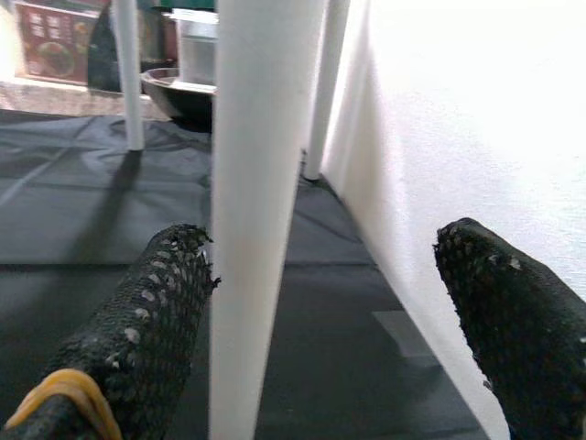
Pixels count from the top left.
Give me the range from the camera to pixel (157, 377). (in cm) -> 6.4 cm
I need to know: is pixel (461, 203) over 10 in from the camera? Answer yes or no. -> yes
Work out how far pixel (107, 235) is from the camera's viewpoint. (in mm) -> 419 mm
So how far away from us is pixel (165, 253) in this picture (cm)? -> 7.9 cm
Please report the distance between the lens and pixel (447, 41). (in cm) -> 37.8 cm
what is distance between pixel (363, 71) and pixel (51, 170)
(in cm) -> 49.6 cm
